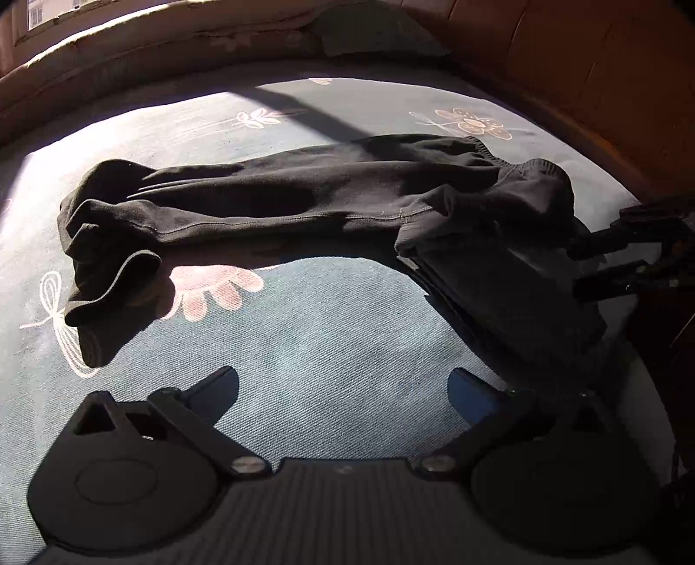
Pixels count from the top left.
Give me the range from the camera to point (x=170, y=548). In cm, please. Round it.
3 cm.
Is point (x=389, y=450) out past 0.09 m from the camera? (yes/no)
Yes.
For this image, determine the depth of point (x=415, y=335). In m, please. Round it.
0.23 m.
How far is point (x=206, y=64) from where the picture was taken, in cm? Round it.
65 cm.
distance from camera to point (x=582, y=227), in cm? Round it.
35 cm.
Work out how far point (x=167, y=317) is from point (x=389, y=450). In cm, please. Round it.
18 cm.
